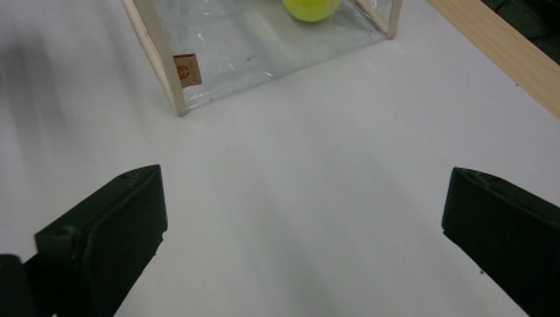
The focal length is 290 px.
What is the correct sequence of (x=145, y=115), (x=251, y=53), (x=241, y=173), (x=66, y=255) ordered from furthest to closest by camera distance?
(x=251, y=53) > (x=145, y=115) > (x=241, y=173) > (x=66, y=255)

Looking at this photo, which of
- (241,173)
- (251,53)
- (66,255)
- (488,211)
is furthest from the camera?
(251,53)

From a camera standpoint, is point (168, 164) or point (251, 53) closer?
point (168, 164)

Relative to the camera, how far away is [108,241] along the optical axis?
6.1 centimetres

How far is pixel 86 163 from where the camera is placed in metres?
0.241

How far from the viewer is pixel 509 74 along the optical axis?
0.987ft

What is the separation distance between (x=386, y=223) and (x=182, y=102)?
0.199 m

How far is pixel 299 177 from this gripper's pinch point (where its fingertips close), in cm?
13.0

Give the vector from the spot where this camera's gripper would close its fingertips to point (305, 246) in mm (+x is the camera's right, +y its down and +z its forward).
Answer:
(11, 58, 106)

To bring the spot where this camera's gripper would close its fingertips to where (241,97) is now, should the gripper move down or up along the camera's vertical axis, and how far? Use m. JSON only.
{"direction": "up", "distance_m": 0.068}

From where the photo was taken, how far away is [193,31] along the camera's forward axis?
0.313 metres

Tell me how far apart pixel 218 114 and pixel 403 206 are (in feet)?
0.593

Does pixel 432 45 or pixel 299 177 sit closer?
pixel 299 177

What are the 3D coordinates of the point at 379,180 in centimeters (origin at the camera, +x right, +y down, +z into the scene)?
(8.6, 1.8, 24.4)

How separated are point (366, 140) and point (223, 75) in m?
0.153

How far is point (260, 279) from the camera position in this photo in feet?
0.678

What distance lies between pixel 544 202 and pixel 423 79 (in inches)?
10.13

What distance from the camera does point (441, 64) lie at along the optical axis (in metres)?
0.304

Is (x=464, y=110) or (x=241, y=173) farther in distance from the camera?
(x=464, y=110)

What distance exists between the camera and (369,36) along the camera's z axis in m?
0.319

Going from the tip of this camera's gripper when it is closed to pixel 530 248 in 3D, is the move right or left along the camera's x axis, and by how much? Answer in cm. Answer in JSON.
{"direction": "right", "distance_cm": 4.8}

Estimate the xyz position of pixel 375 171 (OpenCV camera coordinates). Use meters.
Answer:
(0.084, 0.011, 0.247)

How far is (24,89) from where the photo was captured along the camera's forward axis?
271 millimetres

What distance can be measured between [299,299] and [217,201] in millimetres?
96

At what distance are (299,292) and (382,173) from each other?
11.9 centimetres

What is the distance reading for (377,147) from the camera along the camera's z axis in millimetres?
257

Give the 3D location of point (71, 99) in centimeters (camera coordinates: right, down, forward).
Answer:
(-19.5, -5.6, 26.8)
